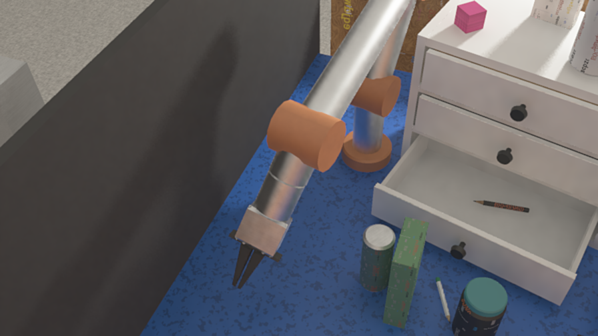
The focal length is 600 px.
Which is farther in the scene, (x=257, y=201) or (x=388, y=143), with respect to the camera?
(x=388, y=143)

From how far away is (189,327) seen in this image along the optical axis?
3.345 ft

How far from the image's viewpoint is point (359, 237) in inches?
45.01

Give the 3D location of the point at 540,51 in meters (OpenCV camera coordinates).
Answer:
(0.405, -0.196, 1.000)

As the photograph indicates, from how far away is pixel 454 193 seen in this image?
1.188 metres

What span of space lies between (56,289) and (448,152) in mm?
813

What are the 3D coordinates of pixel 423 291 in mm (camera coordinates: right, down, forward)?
(221, 218, 1058)

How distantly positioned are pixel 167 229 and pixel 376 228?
0.350m

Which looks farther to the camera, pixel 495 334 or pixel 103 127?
pixel 495 334

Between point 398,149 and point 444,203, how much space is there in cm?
18.5

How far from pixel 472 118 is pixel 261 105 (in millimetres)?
441

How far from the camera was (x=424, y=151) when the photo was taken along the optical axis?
127.1 centimetres

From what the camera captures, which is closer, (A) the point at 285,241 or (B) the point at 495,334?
(B) the point at 495,334

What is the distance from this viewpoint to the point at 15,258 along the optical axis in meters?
0.671

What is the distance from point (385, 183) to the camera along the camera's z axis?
3.681ft

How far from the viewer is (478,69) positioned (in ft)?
3.281

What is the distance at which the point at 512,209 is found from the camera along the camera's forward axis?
1.149 meters
